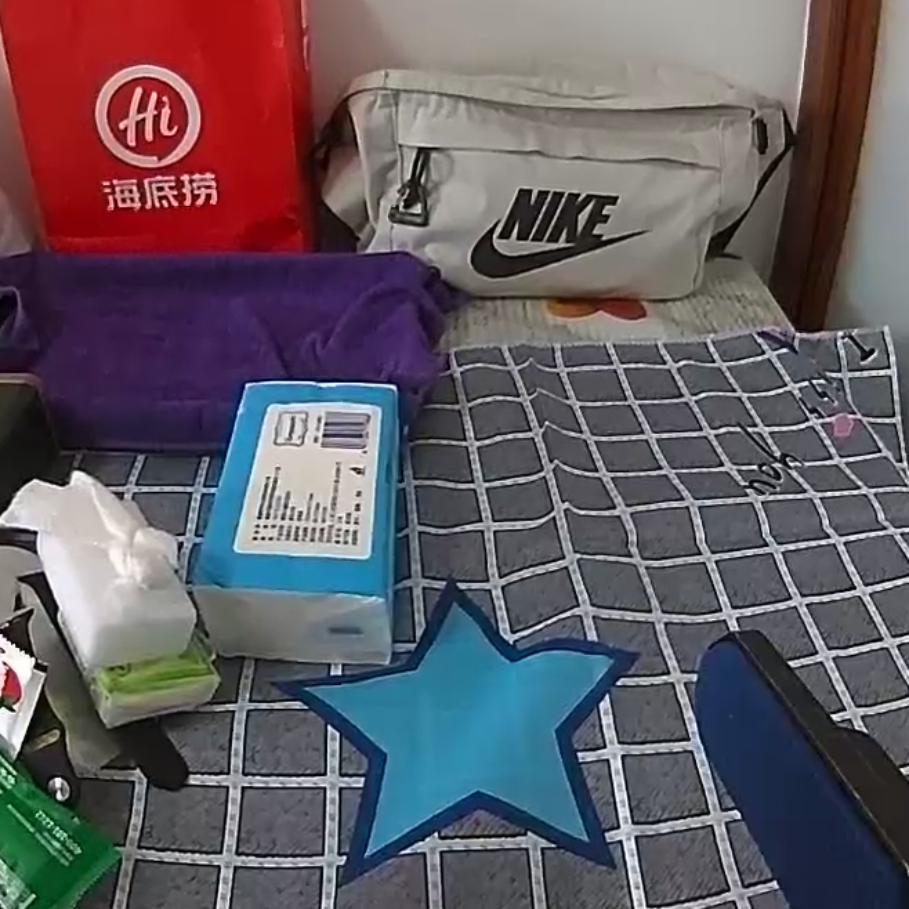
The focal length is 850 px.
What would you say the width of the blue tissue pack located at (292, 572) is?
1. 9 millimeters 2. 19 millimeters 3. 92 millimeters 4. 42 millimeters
3
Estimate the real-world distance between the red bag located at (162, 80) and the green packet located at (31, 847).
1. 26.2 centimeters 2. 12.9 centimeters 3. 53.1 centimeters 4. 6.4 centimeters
3
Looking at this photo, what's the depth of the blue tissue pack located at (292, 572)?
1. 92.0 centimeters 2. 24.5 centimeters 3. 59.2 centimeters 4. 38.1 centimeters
4
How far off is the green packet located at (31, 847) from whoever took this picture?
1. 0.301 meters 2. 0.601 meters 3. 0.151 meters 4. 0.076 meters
1
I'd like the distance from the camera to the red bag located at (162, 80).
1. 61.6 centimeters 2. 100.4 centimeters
1
